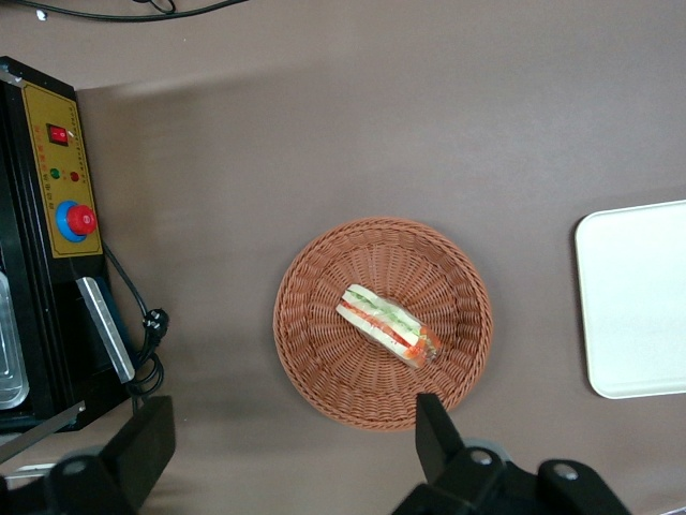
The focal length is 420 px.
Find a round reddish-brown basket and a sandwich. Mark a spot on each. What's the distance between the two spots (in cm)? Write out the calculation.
Round reddish-brown basket: pixel (332, 365), depth: about 61.4 cm
Sandwich: pixel (389, 326), depth: about 50.6 cm
Offset across the image: about 10.3 cm
Depth offset = 61.4 - 50.6 = 10.8 cm
Distance = sqrt(offset across the image^2 + depth offset^2) = sqrt(10.3^2 + 10.8^2) = 14.9 cm
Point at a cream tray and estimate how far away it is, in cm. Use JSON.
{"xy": [632, 300], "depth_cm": 57.6}
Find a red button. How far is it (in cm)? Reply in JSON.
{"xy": [81, 220], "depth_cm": 58.2}
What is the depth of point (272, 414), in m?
0.647
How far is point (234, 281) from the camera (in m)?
0.636
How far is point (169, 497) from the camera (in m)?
0.676
